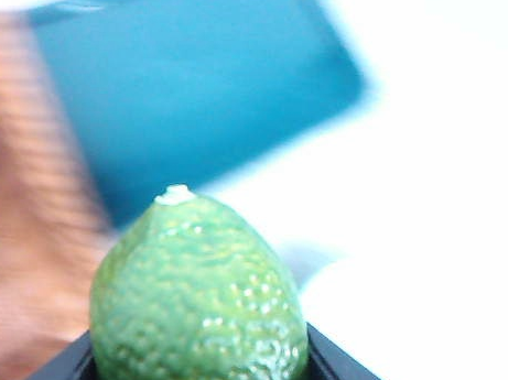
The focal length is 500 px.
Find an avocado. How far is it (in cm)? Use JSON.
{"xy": [202, 338], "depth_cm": 8.9}
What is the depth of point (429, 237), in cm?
38.5
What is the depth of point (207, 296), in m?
0.092
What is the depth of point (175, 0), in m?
0.371
